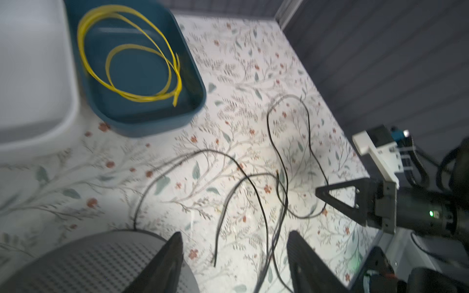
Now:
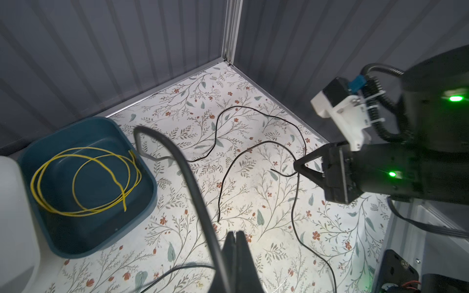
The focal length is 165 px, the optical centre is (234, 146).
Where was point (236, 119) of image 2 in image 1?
[278, 81]
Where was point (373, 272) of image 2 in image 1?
[361, 259]
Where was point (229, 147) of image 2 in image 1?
[267, 102]
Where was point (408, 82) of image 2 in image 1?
moved
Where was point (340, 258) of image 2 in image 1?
[339, 238]
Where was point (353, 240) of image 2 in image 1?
[352, 227]
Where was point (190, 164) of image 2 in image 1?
[229, 100]
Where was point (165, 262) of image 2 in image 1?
[188, 177]
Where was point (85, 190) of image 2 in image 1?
[120, 73]
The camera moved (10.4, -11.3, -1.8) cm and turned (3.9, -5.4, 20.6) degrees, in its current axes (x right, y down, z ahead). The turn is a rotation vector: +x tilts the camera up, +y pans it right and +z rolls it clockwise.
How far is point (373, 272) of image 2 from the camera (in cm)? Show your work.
In image 1: (361, 259)
Lens distortion: small, but non-square pixels can throw off triangulation
Depth by eye ≈ 36.3 cm
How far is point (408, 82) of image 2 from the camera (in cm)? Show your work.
In image 1: it moved, so can't triangulate
Depth by eye ≈ 13.7 cm
